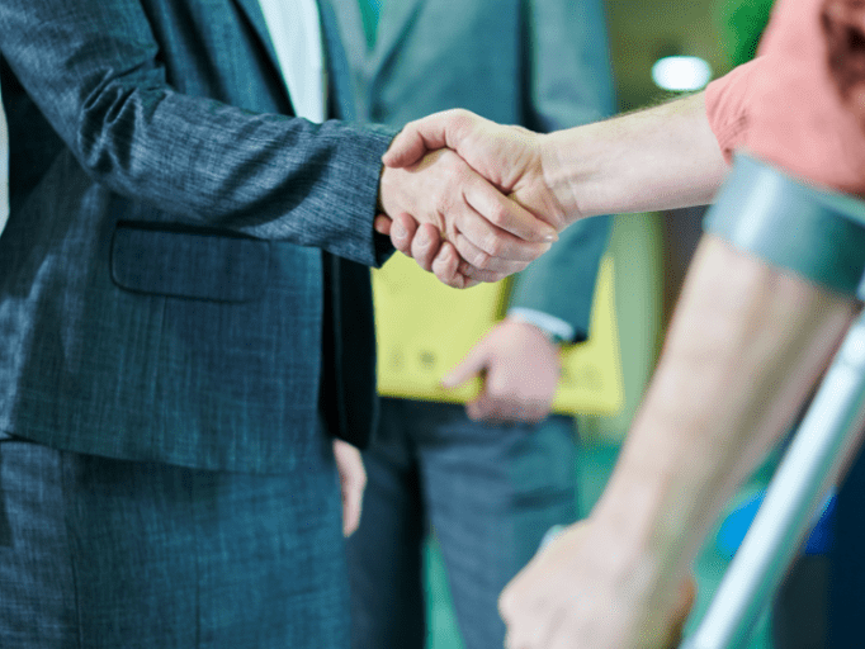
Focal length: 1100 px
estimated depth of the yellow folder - 136 cm
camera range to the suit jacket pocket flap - 89 cm
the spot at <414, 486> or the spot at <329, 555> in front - the spot at <329, 555>
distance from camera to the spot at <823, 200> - 51 cm
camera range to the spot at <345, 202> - 85 cm
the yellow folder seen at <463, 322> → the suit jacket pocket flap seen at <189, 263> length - 51 cm
